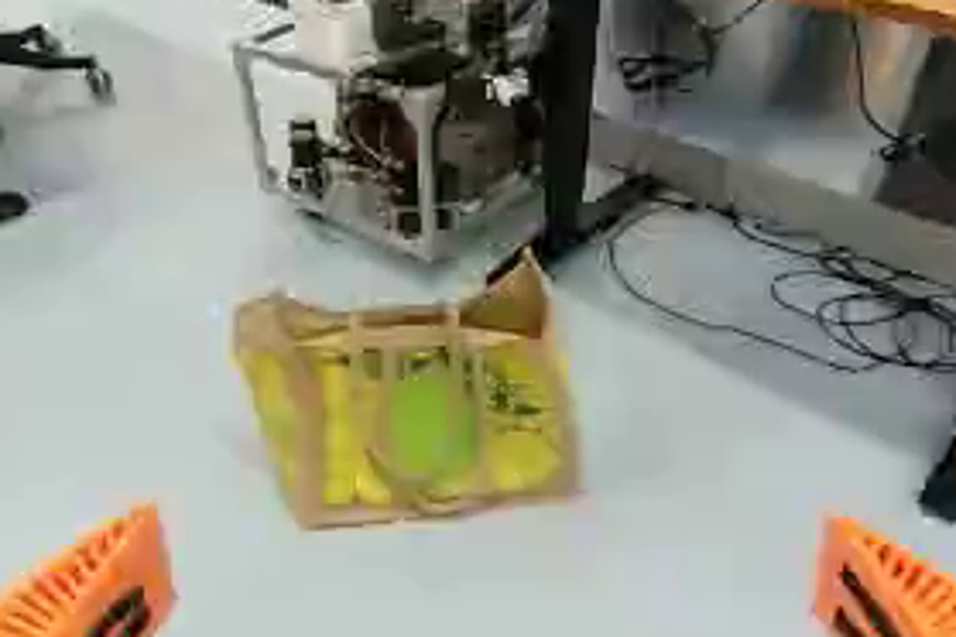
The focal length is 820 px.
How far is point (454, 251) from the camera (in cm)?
181.5
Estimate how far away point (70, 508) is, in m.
1.294
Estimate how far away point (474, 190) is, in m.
1.768
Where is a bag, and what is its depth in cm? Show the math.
Pixel: (402, 412)
Edges: (257, 419), (562, 378)
Apparent size = √((562 − 257)² + (419 − 378)²) = 308 px
Real size ≈ 46.7 cm
Depth = focal length × real size ÷ apparent size = 820 × 46.7 ÷ 308 = 124.3 cm
